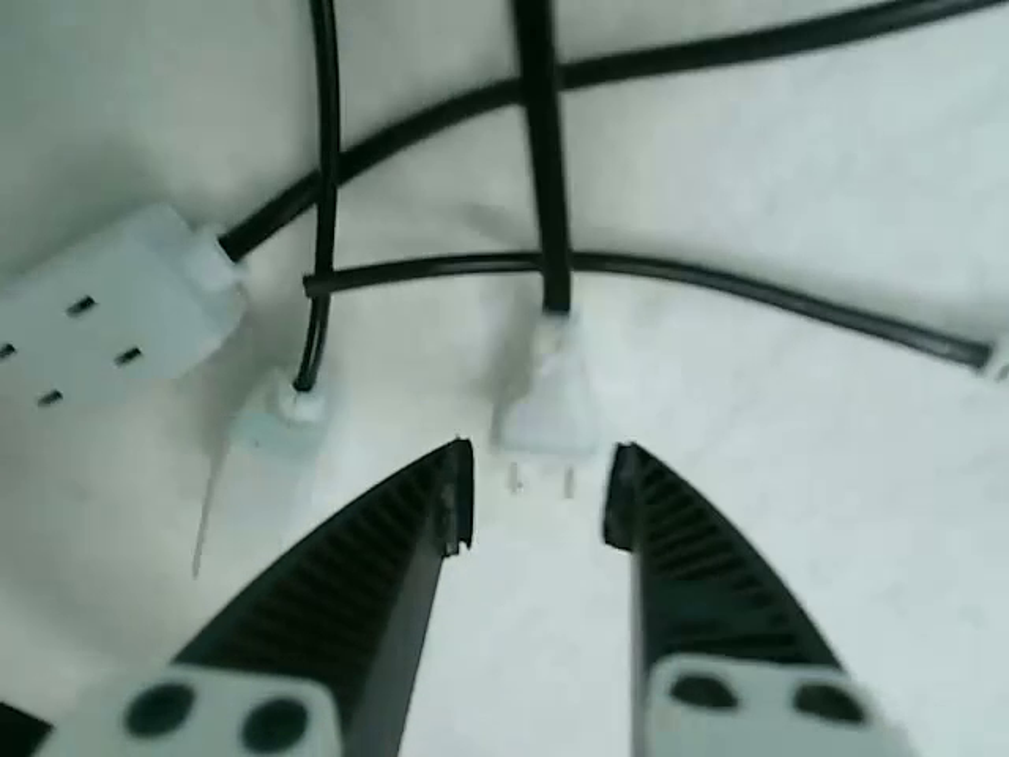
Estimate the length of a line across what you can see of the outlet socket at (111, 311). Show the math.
Physical span ~ 2.8 cm
Opposite edges: (75, 243), (149, 380)
Span in the image = sqrt((149 - 75)**2 + (380 - 243)**2) = 156 px
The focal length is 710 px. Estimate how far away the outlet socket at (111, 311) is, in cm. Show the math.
Depth = focal length * physical span / span in the image = 710 * 2.8 / 156 = 12.7 cm
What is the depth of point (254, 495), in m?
0.15
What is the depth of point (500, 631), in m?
0.21
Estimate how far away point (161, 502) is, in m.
0.19
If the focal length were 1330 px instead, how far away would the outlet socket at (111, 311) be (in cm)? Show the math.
Depth = focal length * physical span / span in the image = 1330 * 2.8 / 156 = 23.9 cm
